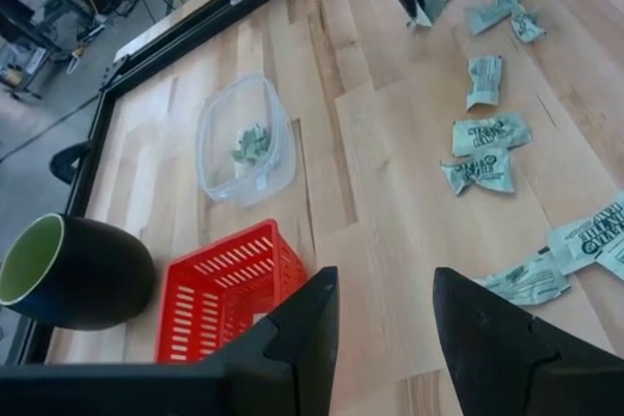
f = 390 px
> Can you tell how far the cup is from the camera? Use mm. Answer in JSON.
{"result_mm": 326}
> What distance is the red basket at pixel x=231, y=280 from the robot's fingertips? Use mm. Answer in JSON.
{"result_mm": 257}
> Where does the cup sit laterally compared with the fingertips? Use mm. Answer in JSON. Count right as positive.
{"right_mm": -245}
